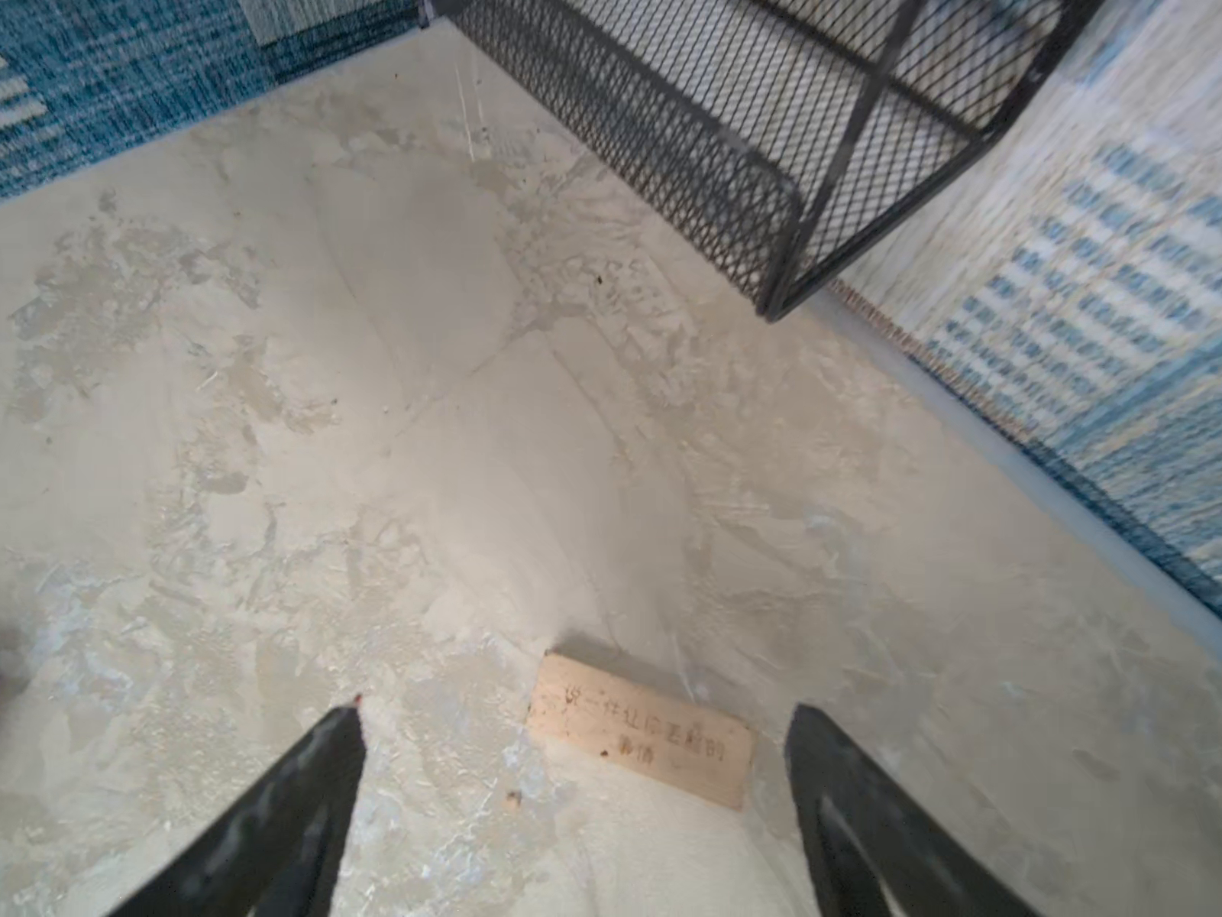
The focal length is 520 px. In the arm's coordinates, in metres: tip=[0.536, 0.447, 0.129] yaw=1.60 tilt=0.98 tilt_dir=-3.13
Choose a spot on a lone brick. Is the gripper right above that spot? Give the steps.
Lone brick: at (641, 727)
Where the gripper would land: (562, 752)
Offset right in the picture ≈ 0.026 m
Offset up in the picture ≈ 0.006 m
Picture right, in the arm's axes = (cos(yaw), sin(yaw)) = (cos(1.60), sin(1.60)) = (-0.029, 1.000)
Picture up, in the arm's axes = (-sin(yaw), cos(yaw)) = (-1.000, -0.029)
Move = offset right × picture right + offset up × picture up = 0.026 × (-0.029, 1.000) + 0.006 × (-1.000, -0.029) = (-0.007, 0.026) m
Goal = tip + move = (0.536, 0.447) + (-0.007, 0.026) = (0.529, 0.473) m
Distance to move = √((-0.007)² + 0.026²) = 0.027 m
Lined up (within 0.02 m)? 0.027 ≥ 0.02, so no
